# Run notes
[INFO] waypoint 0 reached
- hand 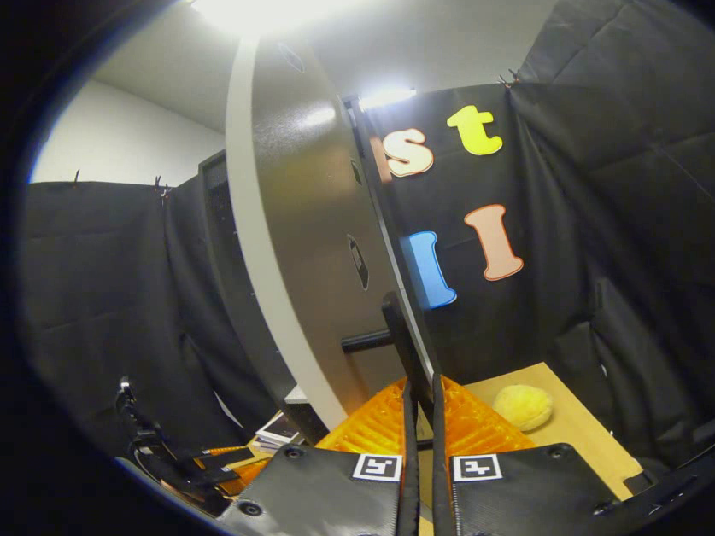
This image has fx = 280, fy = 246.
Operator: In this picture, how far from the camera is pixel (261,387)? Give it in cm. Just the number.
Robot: 109.3
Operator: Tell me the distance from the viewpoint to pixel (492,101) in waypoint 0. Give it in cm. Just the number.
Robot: 92.0
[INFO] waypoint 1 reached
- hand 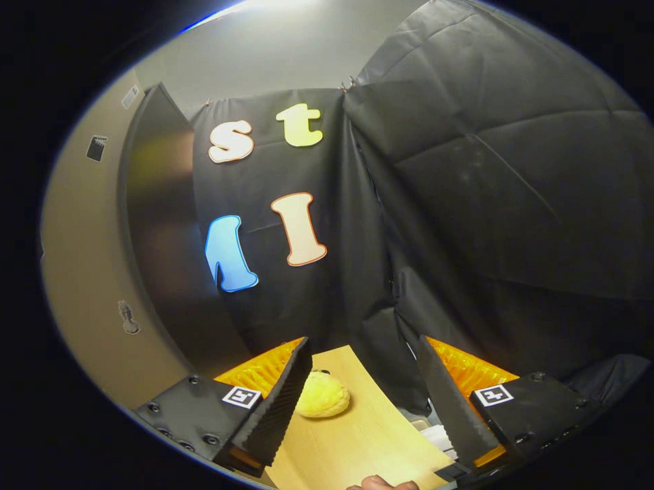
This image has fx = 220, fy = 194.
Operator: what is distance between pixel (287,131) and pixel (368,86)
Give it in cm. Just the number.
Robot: 41.8
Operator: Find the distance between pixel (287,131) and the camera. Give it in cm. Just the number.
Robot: 85.4
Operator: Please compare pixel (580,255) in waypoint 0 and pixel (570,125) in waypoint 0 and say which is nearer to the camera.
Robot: pixel (570,125) in waypoint 0
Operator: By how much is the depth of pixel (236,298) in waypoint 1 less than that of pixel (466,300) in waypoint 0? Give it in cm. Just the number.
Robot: 18.4
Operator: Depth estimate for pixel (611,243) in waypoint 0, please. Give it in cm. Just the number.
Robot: 61.3
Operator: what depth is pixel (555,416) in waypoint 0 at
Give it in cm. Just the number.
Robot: 50.6
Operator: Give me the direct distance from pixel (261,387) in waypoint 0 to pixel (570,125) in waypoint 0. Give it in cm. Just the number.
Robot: 167.9
